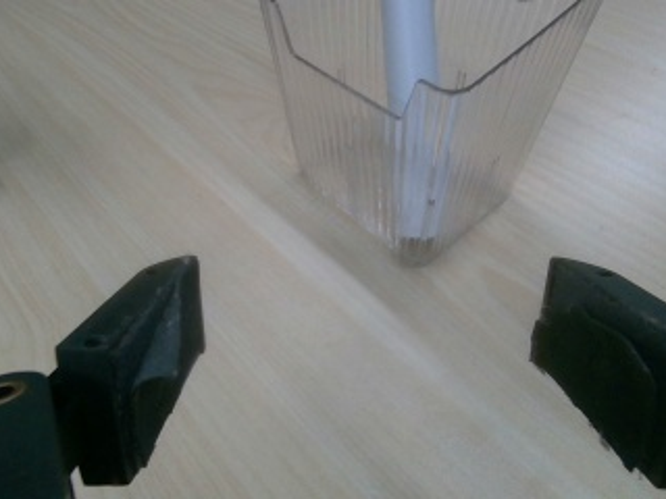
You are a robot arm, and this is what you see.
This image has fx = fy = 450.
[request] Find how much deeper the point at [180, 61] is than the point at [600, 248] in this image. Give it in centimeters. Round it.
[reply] The point at [180, 61] sits 12 centimetres further back.
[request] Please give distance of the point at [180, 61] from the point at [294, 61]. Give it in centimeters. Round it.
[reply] I get 20 centimetres.
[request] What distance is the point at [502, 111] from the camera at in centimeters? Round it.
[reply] Maybe 17 centimetres.
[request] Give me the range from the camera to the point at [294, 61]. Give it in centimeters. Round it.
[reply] The camera is 19 centimetres from the point at [294, 61].
